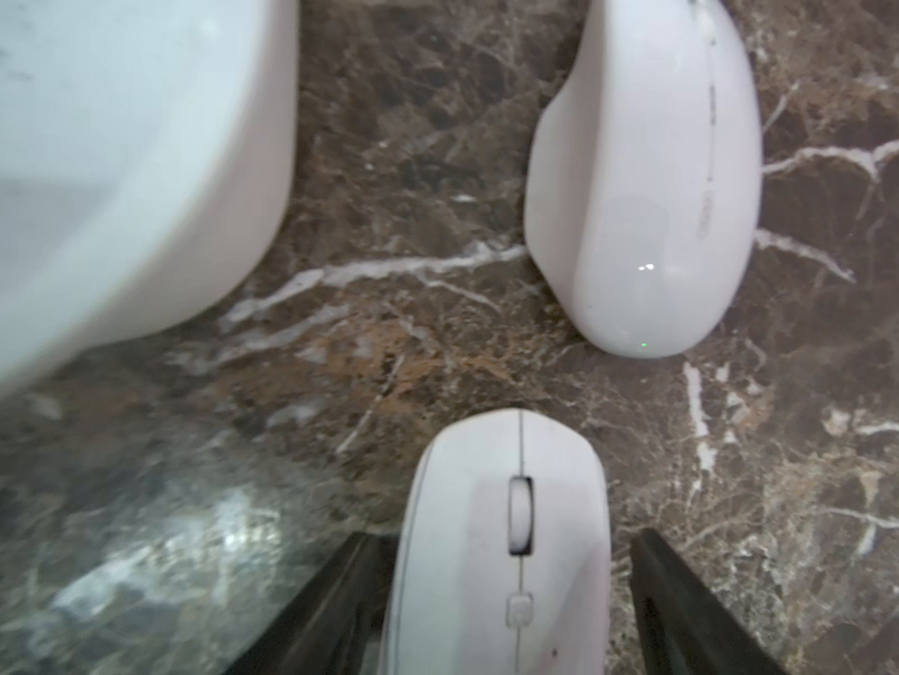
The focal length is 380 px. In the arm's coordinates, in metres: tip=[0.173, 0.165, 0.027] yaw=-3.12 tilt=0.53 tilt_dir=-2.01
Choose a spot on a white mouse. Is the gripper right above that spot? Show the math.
White mouse: pixel (488, 615)
Spot straight below the gripper: (501, 554)
Error right in the picture ≈ -0.004 m
Error up in the picture ≈ -0.010 m
Picture right, in the arm's axes = (cos(yaw), sin(yaw)) = (cos(-3.12), sin(-3.12)) = (-1.000, -0.022)
Picture up, in the arm's axes = (-sin(yaw), cos(yaw)) = (0.022, -1.000)
Move = error right × picture right + error up × picture up = -0.004 × (-1.000, -0.022) + (-0.010) × (0.022, -1.000) = (0.004, 0.010) m
Target = tip + move = (0.173, 0.165) + (0.004, 0.010) = (0.177, 0.175) m
Length of the move = √(0.004² + 0.010²) = 0.011 m
Lined up (within 0.02 m)? 0.011 < 0.02, so yes
